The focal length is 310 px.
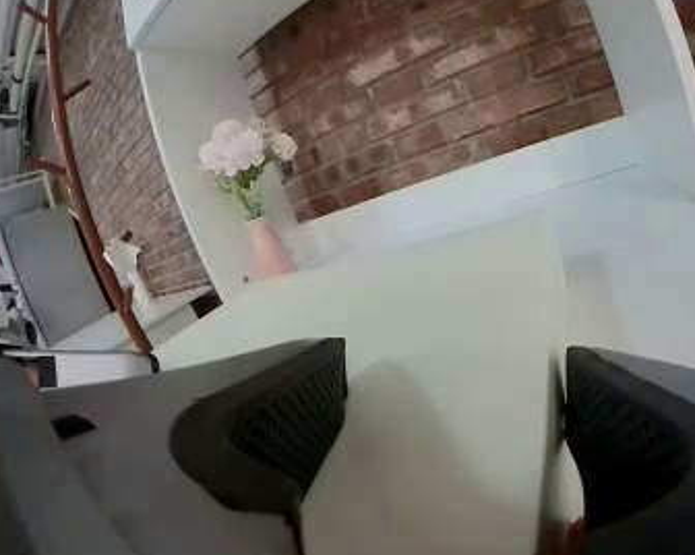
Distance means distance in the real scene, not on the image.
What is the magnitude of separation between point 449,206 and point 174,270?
4.185 ft

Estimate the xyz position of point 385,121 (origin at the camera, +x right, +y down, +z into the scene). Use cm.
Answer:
(6.6, -31.4, 58.5)

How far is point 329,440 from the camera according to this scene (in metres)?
0.097

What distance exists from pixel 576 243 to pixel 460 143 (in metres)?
0.363

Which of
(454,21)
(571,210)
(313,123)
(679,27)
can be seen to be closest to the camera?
(679,27)

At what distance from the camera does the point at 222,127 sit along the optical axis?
19.36 inches

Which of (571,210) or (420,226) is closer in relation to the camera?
(571,210)

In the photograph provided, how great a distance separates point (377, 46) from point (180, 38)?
0.390 m

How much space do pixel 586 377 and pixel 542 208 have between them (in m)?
0.373

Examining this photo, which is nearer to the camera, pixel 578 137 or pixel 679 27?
pixel 679 27

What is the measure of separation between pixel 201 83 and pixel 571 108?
2.373ft

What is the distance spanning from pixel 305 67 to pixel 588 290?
0.715 metres

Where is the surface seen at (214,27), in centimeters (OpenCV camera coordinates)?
(-29.4, -44.9, 49.7)

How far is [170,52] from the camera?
1.680ft

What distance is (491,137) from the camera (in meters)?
0.486

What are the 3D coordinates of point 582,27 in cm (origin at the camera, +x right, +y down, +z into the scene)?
(36.5, -40.2, 30.6)

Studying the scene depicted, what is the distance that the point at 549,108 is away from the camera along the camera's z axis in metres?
0.405

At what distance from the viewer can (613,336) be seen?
0.456ft

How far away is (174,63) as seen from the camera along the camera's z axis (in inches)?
20.53

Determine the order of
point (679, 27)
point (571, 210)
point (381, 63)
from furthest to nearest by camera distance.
point (381, 63) → point (571, 210) → point (679, 27)

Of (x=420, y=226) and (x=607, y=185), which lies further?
(x=420, y=226)

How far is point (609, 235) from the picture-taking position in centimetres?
21.8

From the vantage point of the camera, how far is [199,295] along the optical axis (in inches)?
44.12
